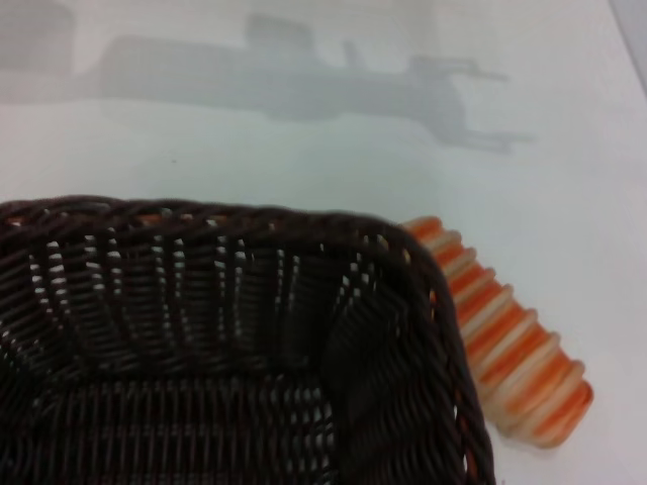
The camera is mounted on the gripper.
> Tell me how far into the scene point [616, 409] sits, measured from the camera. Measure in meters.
0.361 meters
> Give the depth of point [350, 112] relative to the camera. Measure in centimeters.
42.5 centimeters
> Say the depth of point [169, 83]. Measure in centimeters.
39.0 centimeters
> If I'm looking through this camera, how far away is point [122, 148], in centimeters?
35.5 centimeters
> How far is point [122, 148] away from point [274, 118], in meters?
0.099 meters
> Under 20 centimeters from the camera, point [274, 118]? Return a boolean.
False
